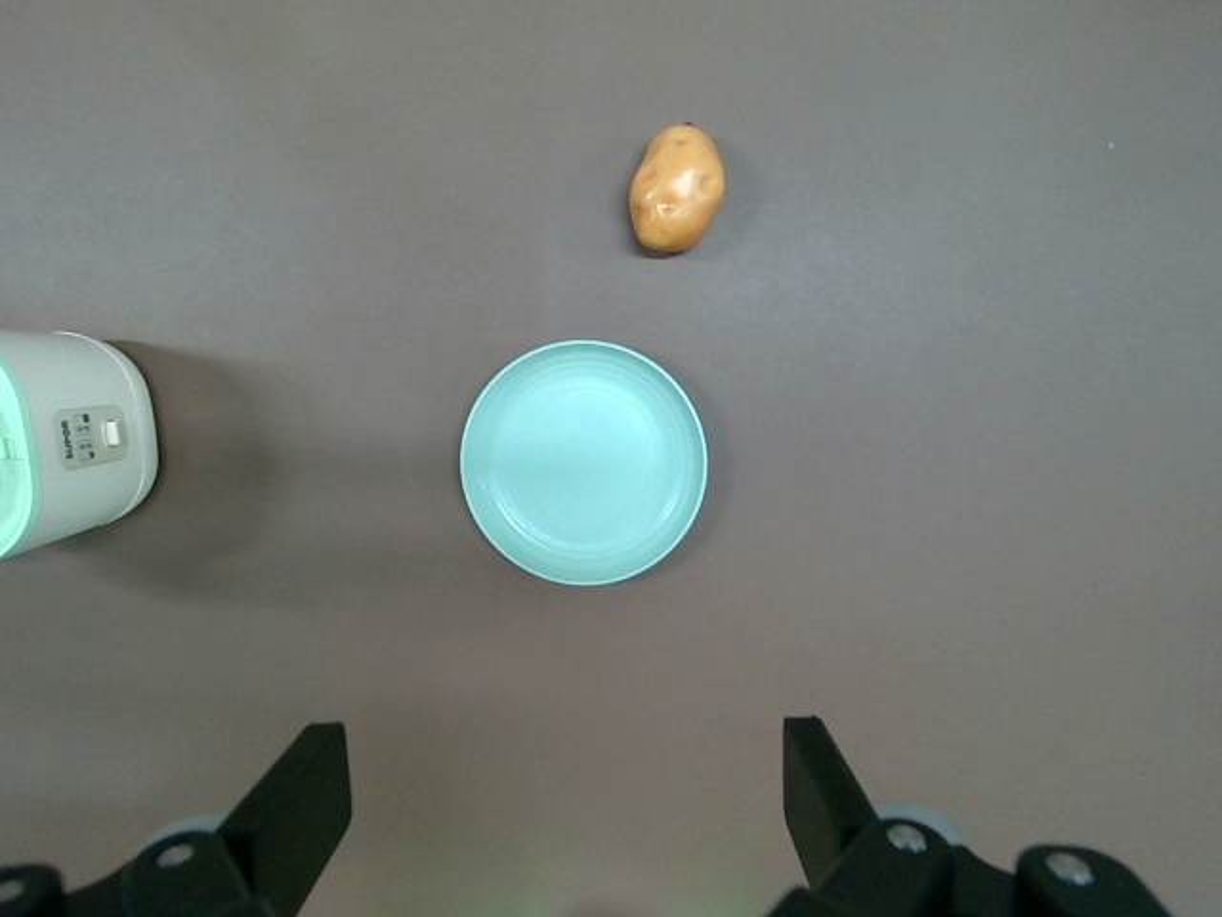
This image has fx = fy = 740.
Starting from the middle of the photo, should the arm slide right or left to avoid the cooker at (x=67, y=469)?
right
If the column index for the orange-brown potato at (x=676, y=186) were accidentally copied from the cooker at (x=67, y=469), would it be too large or too small, with columns numbered left to right?
too small
If the photo were rotated 90 degrees clockwise, which would be further left: the orange-brown potato at (x=676, y=186) or the cooker at (x=67, y=469)?
the cooker
